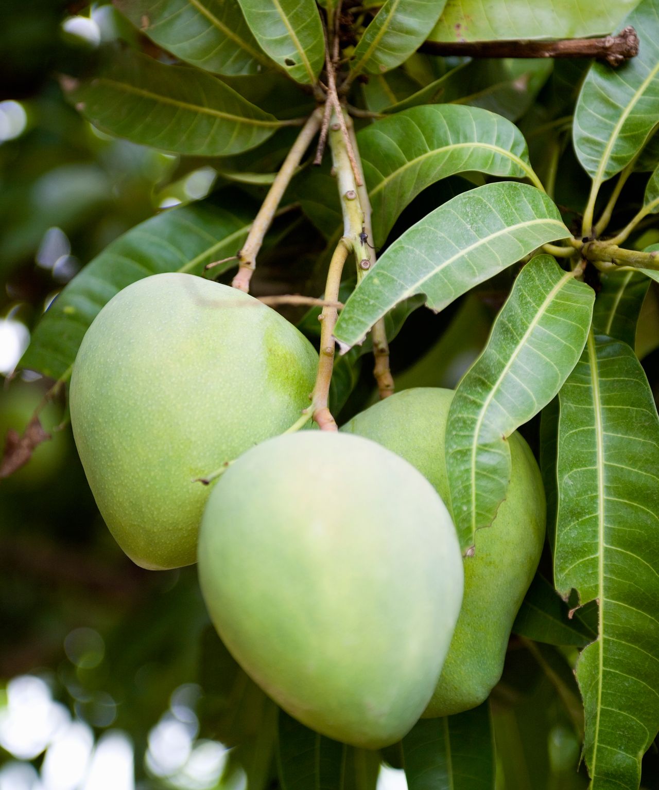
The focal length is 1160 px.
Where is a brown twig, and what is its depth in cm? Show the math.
Pixel: (545, 48)
Edge pixels: (418, 50), (637, 47)
Size in pixels = √((637 - 418)² + (50 - 47)²) = 219 px
Actual size ≈ 9.1 cm
Depth = focal length × actual size / size in pixels = 1160 × 9.1 / 219 = 48.2 cm
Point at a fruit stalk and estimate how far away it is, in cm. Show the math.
Pixel: (379, 327)
Edge pixels: (350, 123), (386, 396)
Size in pixels = √((386 - 350)² + (396 - 123)²) = 275 px
Actual size ≈ 10.5 cm
Depth = focal length × actual size / size in pixels = 1160 × 10.5 / 275 = 44.3 cm
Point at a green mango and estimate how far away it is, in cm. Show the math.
Pixel: (493, 544)
Edge pixels: (429, 388), (498, 679)
Size in pixels = √((498 - 429)² + (679 - 388)²) = 299 px
Actual size ≈ 10.3 cm
Depth = focal length × actual size / size in pixels = 1160 × 10.3 / 299 = 40.0 cm
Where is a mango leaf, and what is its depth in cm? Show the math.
Pixel: (512, 385)
Edge pixels: (462, 546), (561, 269)
Size in pixels = √((561 - 462)² + (546 - 269)²) = 294 px
Actual size ≈ 9.8 cm
Depth = focal length × actual size / size in pixels = 1160 × 9.8 / 294 = 38.7 cm
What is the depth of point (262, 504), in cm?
33.1
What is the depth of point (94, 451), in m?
0.384
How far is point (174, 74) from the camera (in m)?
0.487
